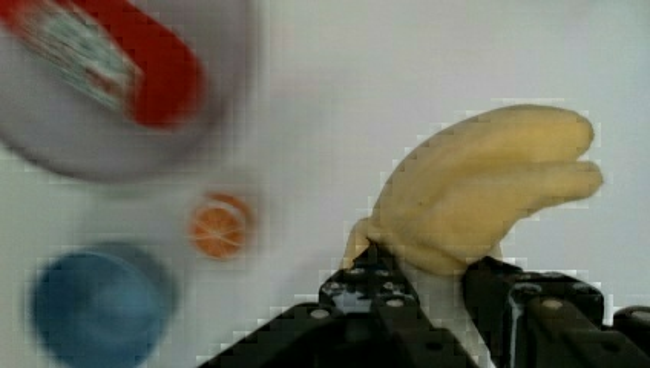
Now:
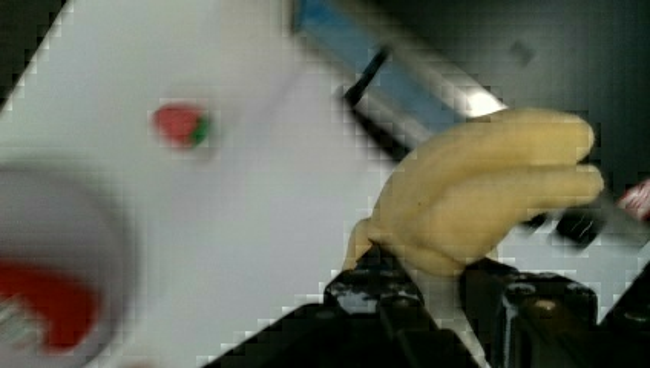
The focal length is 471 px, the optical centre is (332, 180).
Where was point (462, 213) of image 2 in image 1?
moved
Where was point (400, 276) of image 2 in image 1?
on the gripper
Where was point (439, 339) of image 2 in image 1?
on the gripper
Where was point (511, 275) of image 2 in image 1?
on the gripper
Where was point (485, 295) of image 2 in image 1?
on the gripper
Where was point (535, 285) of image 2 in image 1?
on the gripper
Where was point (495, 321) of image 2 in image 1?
on the gripper
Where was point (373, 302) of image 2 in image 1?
on the gripper
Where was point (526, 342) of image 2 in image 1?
on the gripper
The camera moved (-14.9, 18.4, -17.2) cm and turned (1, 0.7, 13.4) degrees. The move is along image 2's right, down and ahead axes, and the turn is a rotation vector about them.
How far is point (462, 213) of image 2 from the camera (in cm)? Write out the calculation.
Same point in image 1: it moved, so can't triangulate
Depth by eye ≈ 14.3 cm
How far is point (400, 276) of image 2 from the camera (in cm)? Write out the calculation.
Same point in image 1: it moves with the camera, so can't triangulate
Depth by eye ≈ 13.3 cm
